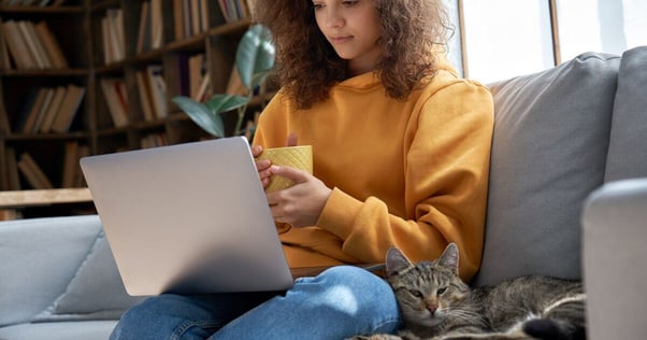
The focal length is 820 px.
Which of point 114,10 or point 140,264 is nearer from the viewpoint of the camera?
point 140,264

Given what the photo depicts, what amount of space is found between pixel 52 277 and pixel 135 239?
1.07 meters

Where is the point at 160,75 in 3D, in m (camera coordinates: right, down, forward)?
(-0.96, -0.56, 4.84)

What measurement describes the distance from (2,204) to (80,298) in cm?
146

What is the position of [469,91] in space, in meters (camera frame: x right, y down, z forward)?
(0.30, -0.16, 1.71)

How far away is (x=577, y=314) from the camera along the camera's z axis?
1163 millimetres

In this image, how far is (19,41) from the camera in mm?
5191

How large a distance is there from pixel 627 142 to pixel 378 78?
58 cm

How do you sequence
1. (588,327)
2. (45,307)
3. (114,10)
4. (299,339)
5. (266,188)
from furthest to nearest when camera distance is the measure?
(114,10) > (45,307) > (266,188) > (299,339) > (588,327)

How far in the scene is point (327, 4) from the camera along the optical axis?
1.80m

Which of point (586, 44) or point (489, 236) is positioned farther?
point (586, 44)

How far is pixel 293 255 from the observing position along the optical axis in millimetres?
1751

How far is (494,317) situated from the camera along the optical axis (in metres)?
1.44

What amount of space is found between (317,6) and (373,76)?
212 mm

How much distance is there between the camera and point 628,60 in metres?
1.50

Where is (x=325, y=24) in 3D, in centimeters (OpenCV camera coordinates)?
(0, -32, 182)

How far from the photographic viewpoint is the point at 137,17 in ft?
16.8

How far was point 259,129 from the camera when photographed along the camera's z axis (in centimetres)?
203

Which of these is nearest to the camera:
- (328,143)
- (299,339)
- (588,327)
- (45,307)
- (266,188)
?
(588,327)

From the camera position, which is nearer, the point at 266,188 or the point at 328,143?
the point at 266,188

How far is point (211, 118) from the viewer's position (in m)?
3.72

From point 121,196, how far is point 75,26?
14.7ft

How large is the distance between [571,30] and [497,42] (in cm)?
38
